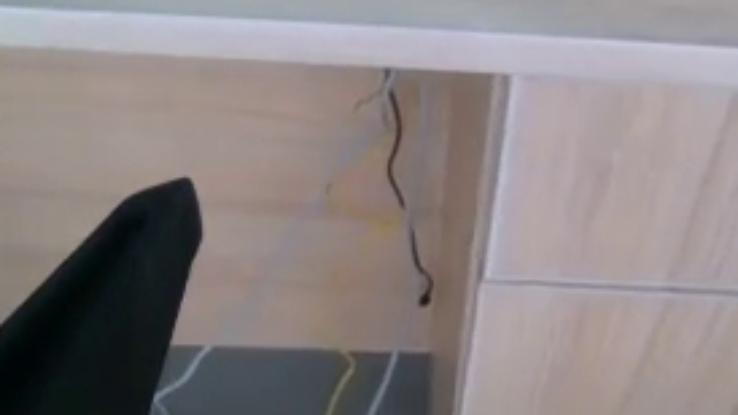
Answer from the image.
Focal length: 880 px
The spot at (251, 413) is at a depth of 1258mm.
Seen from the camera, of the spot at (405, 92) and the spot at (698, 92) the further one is the spot at (405, 92).
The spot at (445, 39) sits 326mm from the camera.
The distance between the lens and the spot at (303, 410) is 1254mm.
